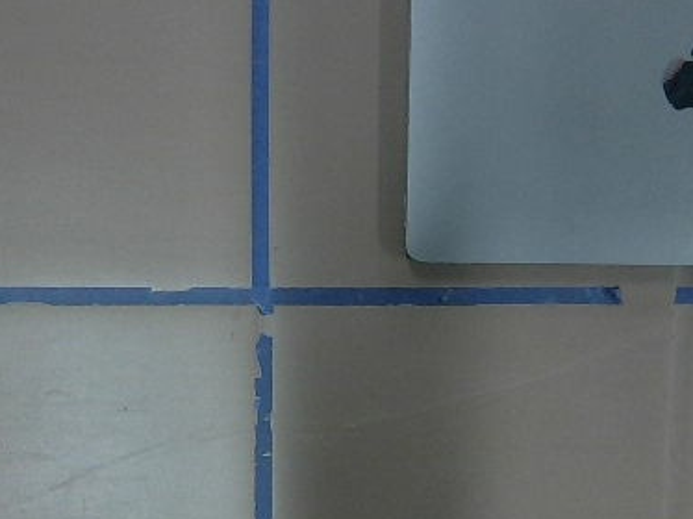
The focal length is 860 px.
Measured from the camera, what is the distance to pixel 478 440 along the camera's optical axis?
0.498 meters

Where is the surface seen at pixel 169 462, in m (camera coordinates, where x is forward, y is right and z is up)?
(0.481, -0.101, -0.116)

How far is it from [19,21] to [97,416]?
0.222 metres

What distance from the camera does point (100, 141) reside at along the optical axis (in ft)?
1.559

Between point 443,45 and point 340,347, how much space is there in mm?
176

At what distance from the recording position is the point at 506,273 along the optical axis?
497mm

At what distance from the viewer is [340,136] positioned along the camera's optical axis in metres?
0.487

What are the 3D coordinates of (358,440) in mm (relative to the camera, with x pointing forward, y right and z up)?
(491, 7, -104)

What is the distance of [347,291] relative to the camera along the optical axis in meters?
0.489

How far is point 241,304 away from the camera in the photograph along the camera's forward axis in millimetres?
484

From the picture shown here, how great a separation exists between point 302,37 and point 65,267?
7.22 inches

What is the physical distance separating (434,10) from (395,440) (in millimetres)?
240

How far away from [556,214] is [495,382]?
0.101 metres

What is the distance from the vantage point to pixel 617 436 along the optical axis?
505mm

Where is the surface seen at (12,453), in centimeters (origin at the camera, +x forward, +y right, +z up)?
(47.3, -19.0, -11.0)

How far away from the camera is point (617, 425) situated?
505 mm

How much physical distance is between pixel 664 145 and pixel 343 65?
184 millimetres

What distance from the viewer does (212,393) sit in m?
0.483
